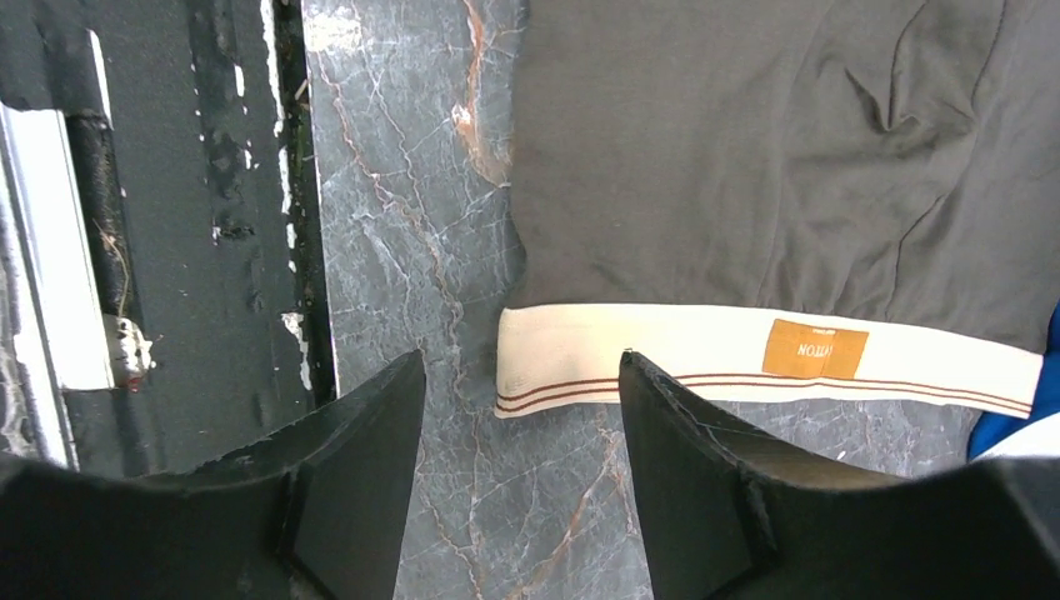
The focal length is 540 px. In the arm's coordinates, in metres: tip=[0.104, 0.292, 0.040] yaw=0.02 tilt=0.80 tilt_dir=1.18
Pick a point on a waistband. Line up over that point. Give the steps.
Waistband: pixel (700, 356)
Spot straight below the gripper: (499, 347)
Offset right in the image ~ 0.085 m
Offset up in the image ~ -0.014 m
Image right, in the arm's axes = (cos(yaw), sin(yaw)) = (cos(0.02), sin(0.02)) = (1.000, 0.020)
Image up, in the arm's axes = (-sin(yaw), cos(yaw)) = (-0.020, 1.000)
Move = offset right * image right + offset up * image up = 0.085 * (1.000, 0.020) + (-0.014) * (-0.020, 1.000) = (0.085, -0.012) m
New position = tip + move = (0.104, 0.292) + (0.085, -0.012) = (0.189, 0.280) m
Distance to move = sqrt(0.085**2 + (-0.012)**2) = 0.086 m
Lined up before the move (within 0.02 m)? 0.086 >= 0.02, so no
